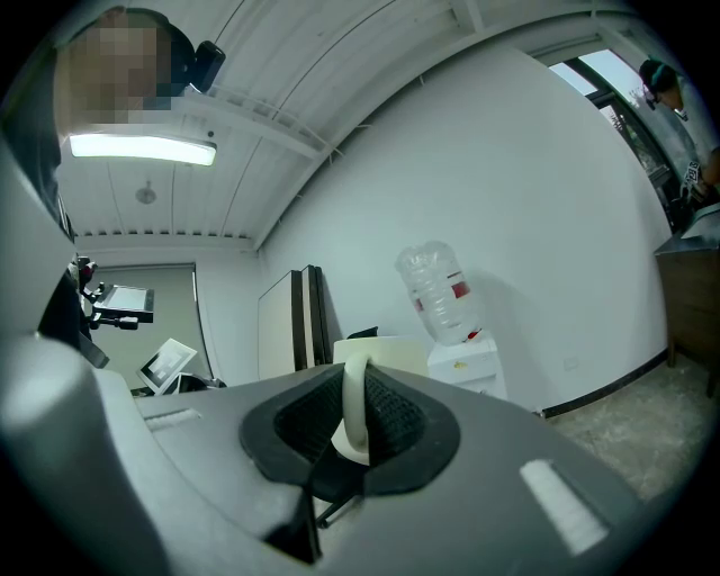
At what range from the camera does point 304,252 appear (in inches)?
70.65

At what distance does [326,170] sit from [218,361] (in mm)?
2576

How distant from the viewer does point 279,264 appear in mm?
2136

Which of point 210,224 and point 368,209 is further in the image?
point 210,224

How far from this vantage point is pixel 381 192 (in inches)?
47.40

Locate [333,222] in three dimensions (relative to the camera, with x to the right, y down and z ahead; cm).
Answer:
(-22.8, -58.0, 151.9)

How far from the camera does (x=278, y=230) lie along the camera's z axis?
2.161 meters

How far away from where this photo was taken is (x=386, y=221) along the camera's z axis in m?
1.193

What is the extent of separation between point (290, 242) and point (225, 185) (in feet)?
3.267

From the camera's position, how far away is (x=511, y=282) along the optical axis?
2.402ft

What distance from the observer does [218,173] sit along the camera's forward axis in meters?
1.221

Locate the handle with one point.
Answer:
[354,403]

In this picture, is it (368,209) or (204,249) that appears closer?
(368,209)

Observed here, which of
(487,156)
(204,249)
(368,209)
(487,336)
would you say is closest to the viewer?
(487,336)

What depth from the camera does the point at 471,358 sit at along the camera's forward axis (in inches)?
20.39

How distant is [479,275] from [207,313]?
2826mm

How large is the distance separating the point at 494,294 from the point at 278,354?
1.688 metres

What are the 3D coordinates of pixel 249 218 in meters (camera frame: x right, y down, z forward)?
(-1.509, -0.910, 2.034)
